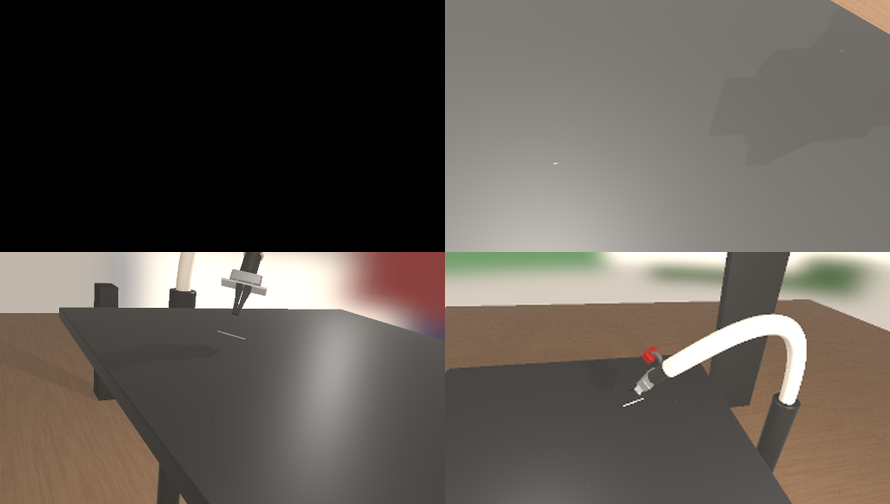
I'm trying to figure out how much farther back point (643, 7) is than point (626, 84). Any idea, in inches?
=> 3.5 in
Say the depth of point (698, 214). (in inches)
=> 9.0 in
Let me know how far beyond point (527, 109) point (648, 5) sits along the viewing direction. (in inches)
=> 4.6 in
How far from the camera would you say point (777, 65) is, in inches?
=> 13.3 in
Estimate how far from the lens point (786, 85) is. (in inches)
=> 12.5 in
